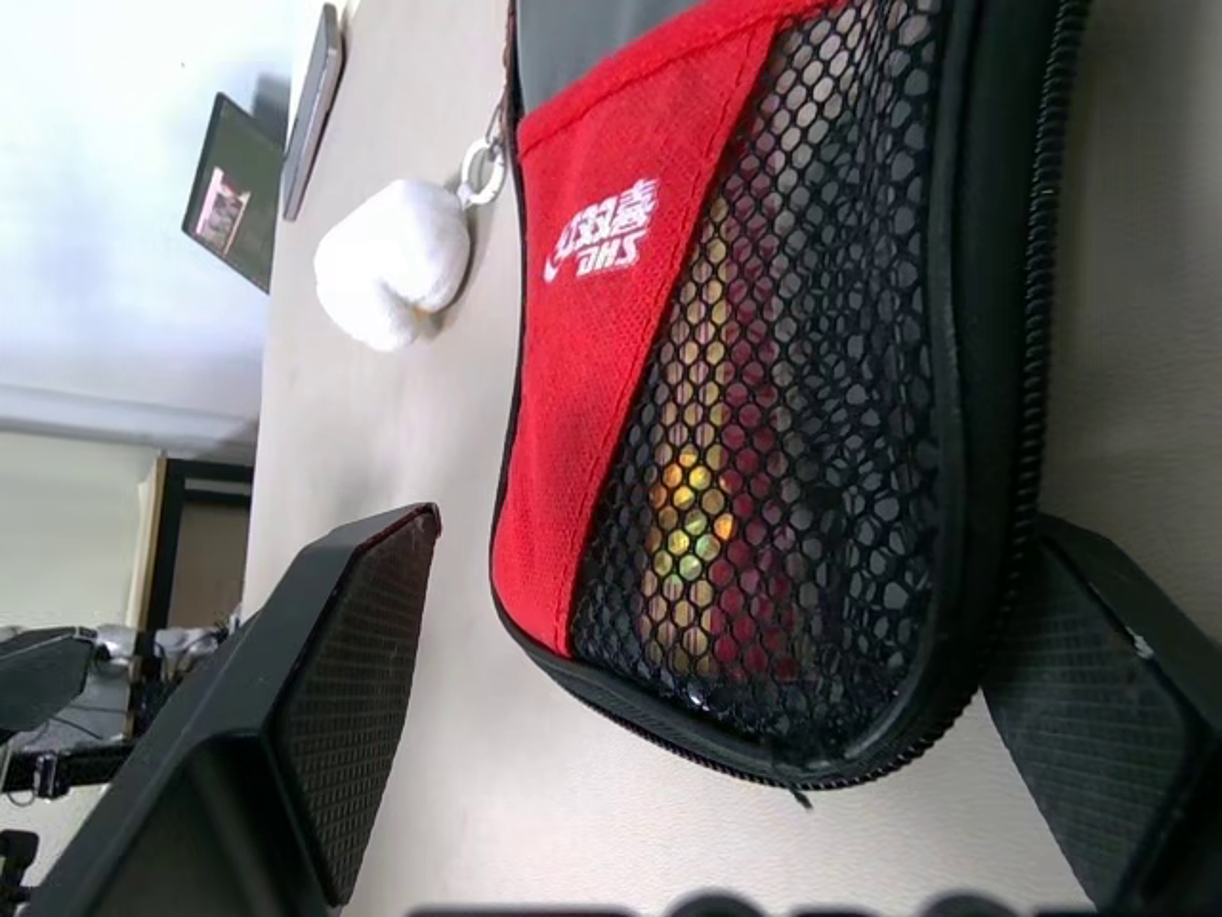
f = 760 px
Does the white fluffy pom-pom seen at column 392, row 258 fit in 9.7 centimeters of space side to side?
yes
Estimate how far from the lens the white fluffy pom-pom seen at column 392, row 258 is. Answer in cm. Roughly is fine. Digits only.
27
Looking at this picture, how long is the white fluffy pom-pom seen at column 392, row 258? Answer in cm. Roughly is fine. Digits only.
7
